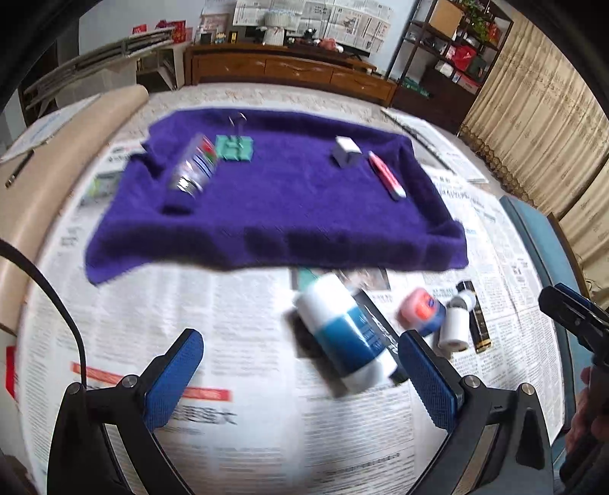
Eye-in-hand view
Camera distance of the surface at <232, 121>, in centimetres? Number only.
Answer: 25.0
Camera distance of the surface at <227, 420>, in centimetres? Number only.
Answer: 11.8
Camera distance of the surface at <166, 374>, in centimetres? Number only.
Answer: 7.1
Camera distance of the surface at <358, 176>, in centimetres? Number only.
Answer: 26.1
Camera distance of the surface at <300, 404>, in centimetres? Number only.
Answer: 13.3
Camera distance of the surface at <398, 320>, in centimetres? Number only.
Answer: 17.9
